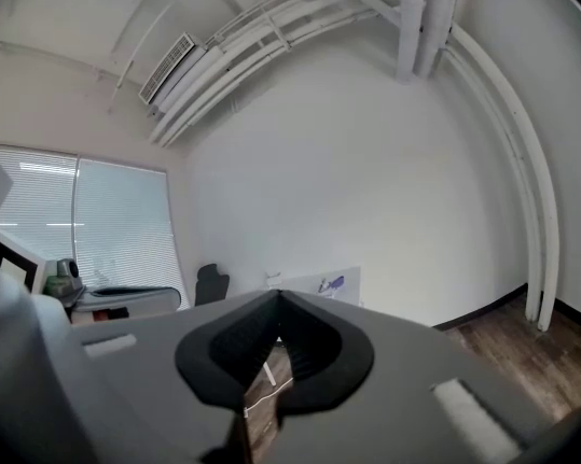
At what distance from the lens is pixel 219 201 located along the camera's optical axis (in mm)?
1640

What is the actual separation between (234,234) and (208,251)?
1.558 feet

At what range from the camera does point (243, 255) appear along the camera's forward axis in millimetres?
1552

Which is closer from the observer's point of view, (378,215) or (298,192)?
(378,215)

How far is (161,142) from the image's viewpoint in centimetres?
153.5

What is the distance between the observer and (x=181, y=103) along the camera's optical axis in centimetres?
115.3

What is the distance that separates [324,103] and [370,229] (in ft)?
3.587

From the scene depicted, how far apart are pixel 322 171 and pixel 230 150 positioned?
1055 mm

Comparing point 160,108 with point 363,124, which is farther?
point 160,108

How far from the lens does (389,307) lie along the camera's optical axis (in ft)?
3.511

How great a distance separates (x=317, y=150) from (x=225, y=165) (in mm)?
1001

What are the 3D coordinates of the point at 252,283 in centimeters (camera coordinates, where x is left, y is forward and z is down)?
(35.8, 152.9, 50.5)

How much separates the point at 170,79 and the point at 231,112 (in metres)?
0.763

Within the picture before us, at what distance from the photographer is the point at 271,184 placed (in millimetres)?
1375

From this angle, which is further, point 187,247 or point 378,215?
point 187,247

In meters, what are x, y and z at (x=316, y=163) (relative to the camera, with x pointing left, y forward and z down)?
(-0.209, 1.200, -0.540)

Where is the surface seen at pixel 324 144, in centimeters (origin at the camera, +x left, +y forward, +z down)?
(-28.0, 115.7, -68.1)

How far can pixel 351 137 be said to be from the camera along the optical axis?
3.514 ft

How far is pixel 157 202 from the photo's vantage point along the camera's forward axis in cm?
154.3

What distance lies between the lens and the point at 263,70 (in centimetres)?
130.0

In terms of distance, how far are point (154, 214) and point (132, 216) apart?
256 millimetres
